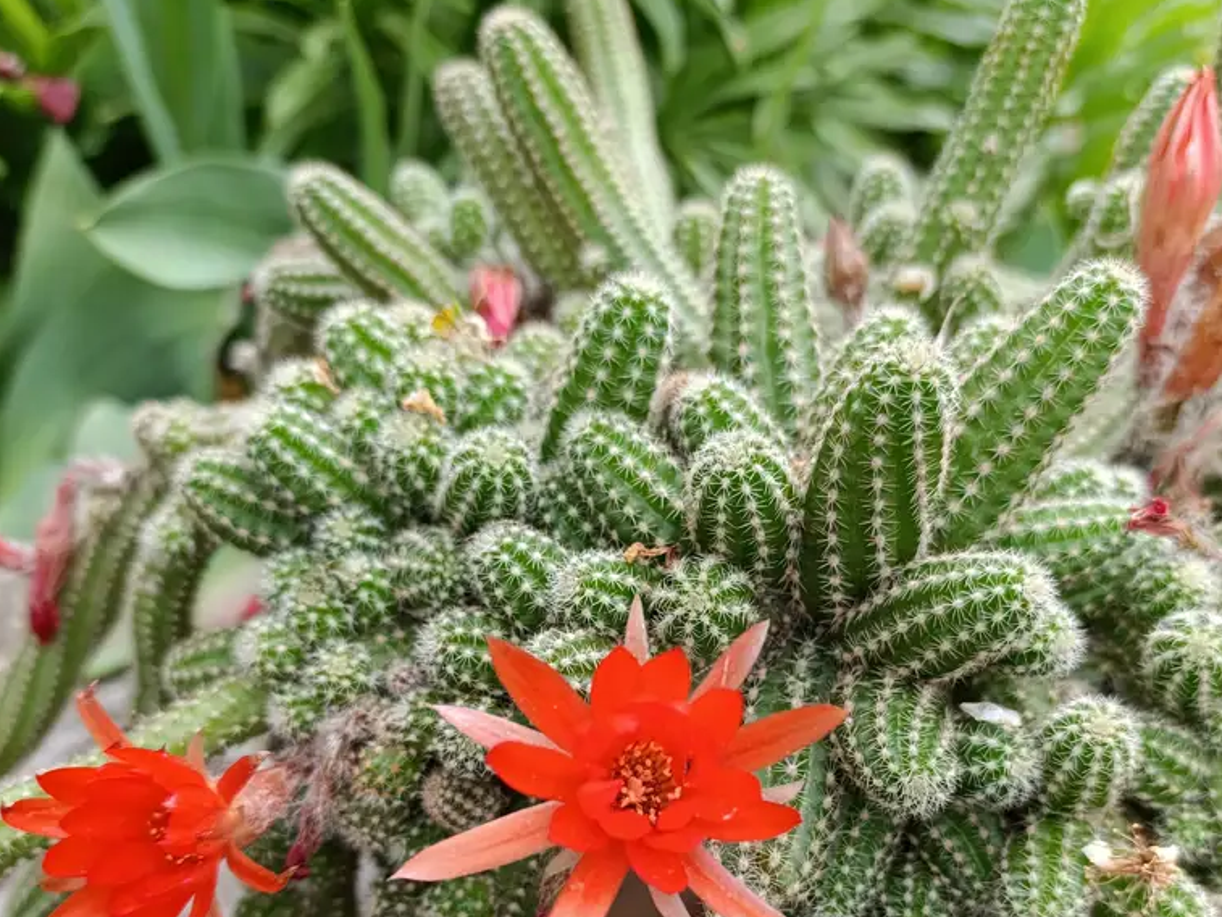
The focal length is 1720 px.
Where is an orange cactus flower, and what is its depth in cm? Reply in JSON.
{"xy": [630, 787], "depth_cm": 22.5}
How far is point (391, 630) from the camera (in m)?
0.27
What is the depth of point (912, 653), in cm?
25.6
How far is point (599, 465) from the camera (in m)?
0.26
